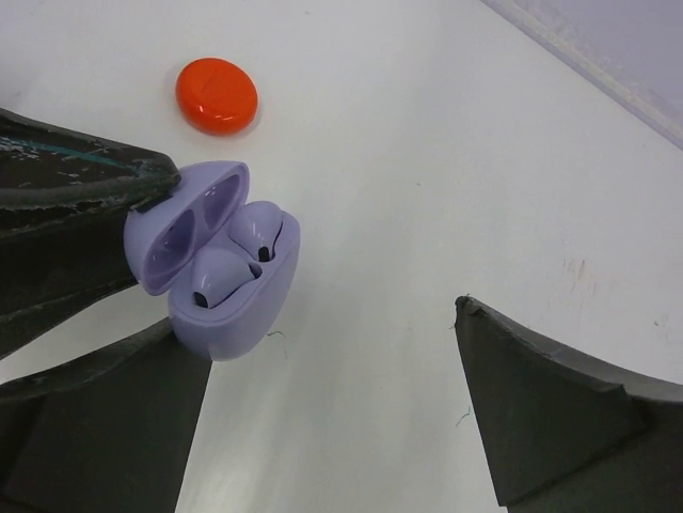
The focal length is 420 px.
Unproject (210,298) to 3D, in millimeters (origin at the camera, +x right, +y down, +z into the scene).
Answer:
(-31, 10, 99)

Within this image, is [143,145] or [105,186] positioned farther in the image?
[143,145]

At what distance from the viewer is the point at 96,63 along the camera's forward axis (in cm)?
24.4

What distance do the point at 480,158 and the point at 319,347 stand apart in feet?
0.70

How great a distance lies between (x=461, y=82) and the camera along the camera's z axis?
0.37 meters

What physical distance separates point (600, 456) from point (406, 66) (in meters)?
0.34

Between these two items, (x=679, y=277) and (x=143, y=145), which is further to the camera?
(x=679, y=277)

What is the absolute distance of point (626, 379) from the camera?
0.250ft

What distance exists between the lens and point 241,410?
219 millimetres

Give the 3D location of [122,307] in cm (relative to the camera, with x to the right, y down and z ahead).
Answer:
(-11.2, 2.5, 21.2)

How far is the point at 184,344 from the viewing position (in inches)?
4.49

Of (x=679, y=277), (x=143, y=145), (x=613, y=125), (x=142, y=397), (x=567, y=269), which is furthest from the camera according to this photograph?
(x=613, y=125)

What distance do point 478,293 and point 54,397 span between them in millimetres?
281

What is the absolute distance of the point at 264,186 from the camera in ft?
0.86

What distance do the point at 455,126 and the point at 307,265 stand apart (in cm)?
18.5

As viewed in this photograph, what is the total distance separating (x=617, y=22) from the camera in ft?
1.30

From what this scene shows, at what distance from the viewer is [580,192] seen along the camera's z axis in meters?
0.39
